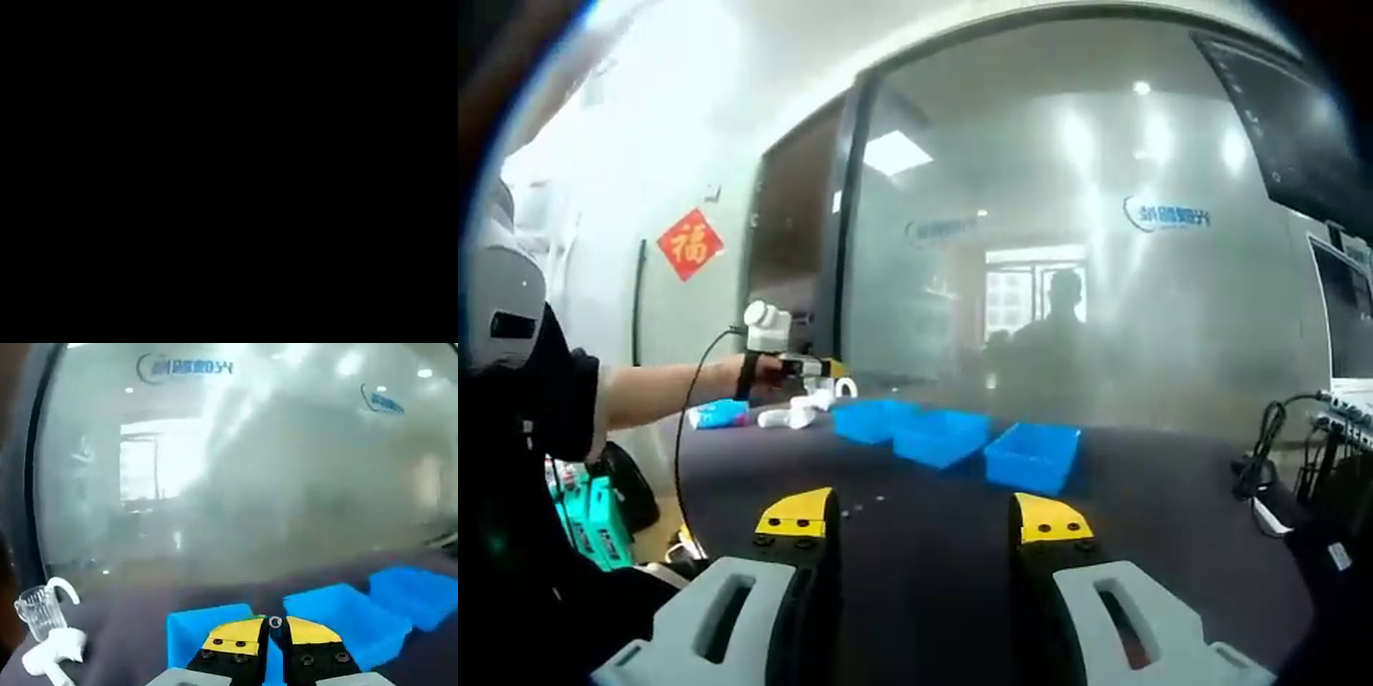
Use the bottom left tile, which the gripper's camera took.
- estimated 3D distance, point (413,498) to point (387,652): 0.696 meters
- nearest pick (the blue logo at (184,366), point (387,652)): Point (387,652)
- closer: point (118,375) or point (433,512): Point (118,375)
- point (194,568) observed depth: 0.499 meters
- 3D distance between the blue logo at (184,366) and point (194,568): 0.480 meters
